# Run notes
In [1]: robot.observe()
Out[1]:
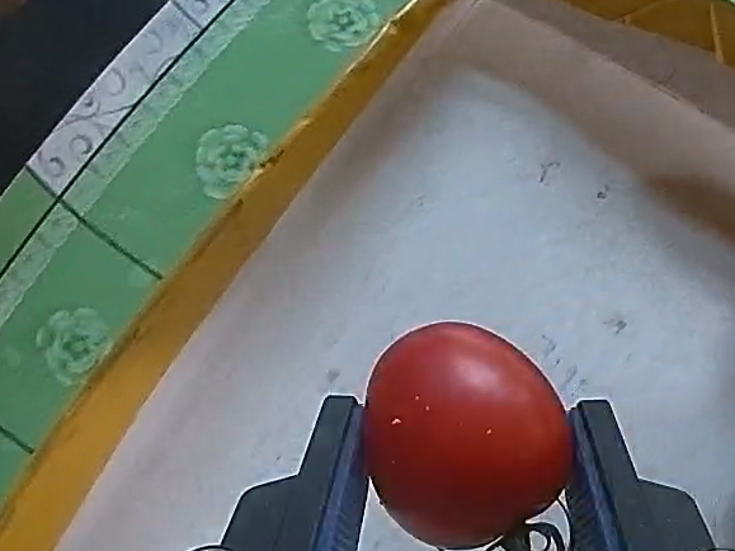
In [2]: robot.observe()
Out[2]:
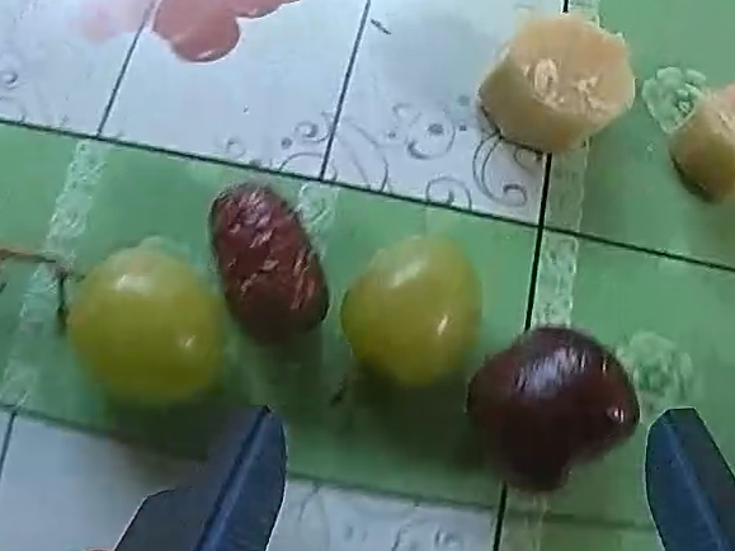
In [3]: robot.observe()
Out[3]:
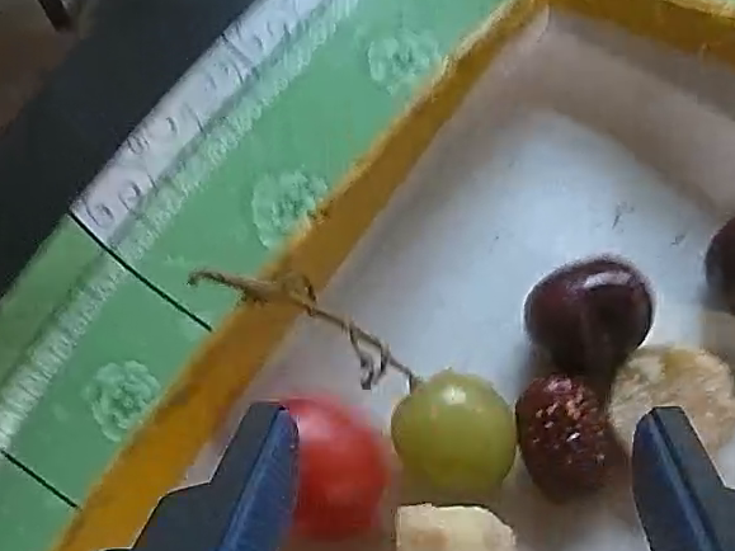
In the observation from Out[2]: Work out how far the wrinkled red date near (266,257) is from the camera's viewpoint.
133 mm.
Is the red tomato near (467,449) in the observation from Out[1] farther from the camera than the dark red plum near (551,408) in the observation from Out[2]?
No.
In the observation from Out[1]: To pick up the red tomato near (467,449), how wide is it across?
29 mm.
